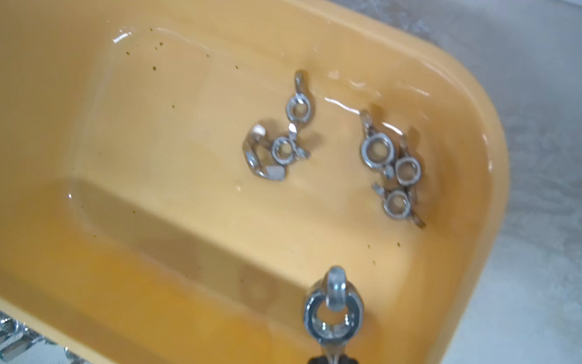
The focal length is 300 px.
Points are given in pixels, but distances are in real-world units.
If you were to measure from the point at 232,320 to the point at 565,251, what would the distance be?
0.196m

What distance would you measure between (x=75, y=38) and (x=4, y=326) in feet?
0.625

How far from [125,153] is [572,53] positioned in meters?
0.271

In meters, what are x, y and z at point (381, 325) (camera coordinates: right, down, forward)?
(0.053, 0.078, 0.163)

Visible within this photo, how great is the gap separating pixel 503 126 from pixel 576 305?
103mm

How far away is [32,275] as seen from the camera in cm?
16.8

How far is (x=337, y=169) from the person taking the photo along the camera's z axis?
0.581 ft

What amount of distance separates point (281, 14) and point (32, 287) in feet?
0.554

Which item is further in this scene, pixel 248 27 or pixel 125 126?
pixel 125 126

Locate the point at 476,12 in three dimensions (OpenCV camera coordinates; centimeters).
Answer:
(10.5, -8.9, 16.3)

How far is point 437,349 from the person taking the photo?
101 millimetres

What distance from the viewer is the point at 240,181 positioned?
19.3 centimetres

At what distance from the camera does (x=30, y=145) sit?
196 mm

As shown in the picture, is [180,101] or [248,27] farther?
[180,101]

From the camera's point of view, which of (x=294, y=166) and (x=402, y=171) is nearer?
(x=402, y=171)

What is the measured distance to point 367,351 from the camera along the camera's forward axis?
6.29 inches

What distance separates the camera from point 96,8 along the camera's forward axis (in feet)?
0.649

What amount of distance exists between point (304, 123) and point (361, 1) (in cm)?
7.4

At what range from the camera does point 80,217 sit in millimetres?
215

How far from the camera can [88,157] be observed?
0.218 metres

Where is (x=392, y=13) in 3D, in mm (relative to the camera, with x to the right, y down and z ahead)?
(60, -90, 174)
